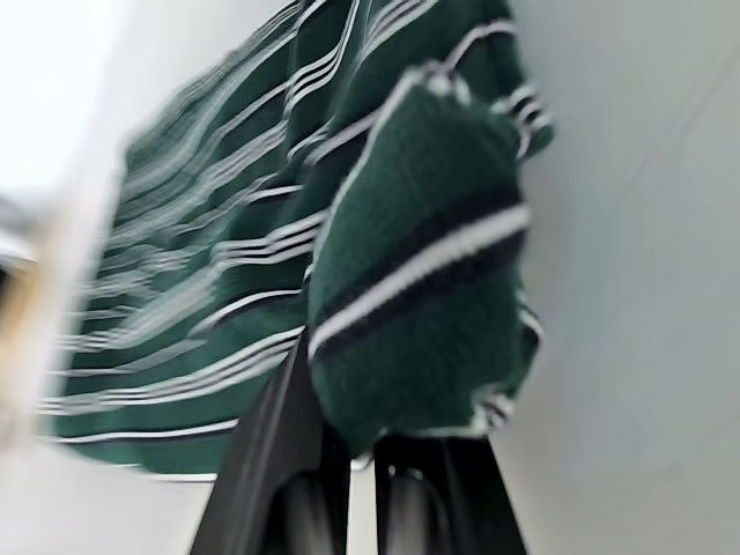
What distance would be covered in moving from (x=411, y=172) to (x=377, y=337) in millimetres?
30

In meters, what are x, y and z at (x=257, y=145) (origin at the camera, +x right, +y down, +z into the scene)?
(-0.061, -0.081, 0.186)

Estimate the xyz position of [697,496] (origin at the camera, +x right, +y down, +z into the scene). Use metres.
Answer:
(0.075, 0.046, 0.080)

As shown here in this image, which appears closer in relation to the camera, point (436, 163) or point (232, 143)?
point (436, 163)

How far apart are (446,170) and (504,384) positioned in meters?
0.039

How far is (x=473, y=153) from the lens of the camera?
0.062 metres

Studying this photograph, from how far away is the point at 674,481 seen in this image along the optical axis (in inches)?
3.24

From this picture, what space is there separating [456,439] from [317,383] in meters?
0.025

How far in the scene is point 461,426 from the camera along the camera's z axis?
0.058 meters

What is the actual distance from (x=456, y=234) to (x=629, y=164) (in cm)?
7.7

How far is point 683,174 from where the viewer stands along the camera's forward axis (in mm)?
94

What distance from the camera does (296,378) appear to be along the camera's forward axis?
0.060 m

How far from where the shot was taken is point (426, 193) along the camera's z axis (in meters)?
0.061

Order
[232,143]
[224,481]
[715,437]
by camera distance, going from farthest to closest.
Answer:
[232,143]
[715,437]
[224,481]

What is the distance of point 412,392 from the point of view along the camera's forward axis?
59 millimetres

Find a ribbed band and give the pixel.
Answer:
(415, 278)

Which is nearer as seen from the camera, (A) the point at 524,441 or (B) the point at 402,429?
(B) the point at 402,429

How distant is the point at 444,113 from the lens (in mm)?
64
